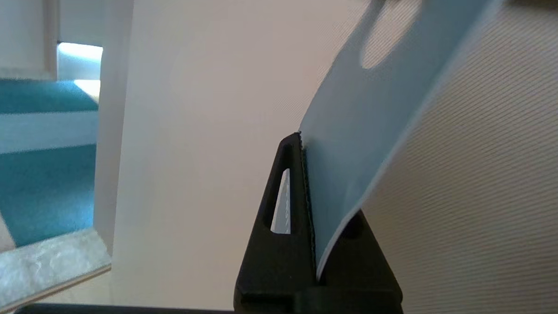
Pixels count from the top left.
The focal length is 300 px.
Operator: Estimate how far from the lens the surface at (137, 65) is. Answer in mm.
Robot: approximately 652 mm
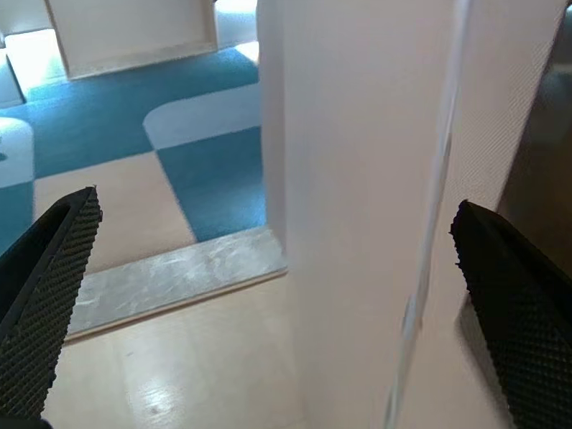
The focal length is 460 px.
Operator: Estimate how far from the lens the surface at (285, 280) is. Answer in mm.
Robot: approximately 1399 mm
